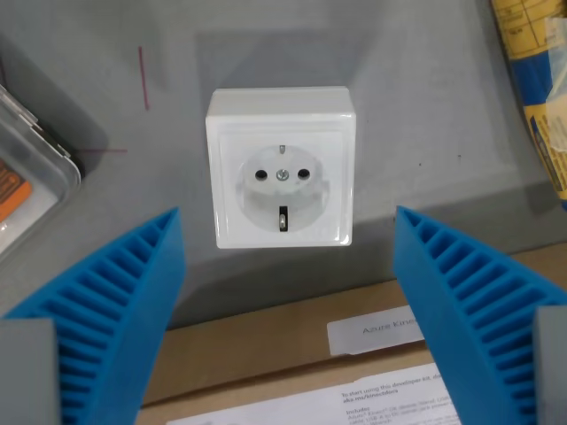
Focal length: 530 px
**What depth does the camera see the brown cardboard box at (264, 354) at in inches?**
10.6 inches

**Width of the white socket please. [inches]**
2.3 inches

**how far apart the brown cardboard box at (264, 354) and the white socket at (280, 142)
[inches]**
4.5 inches

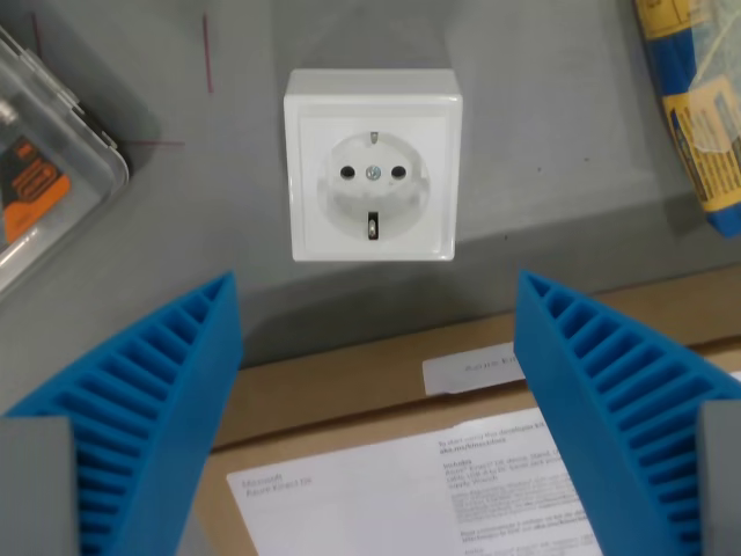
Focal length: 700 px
**What depth does the camera see the white socket at in inches?**
9.5 inches

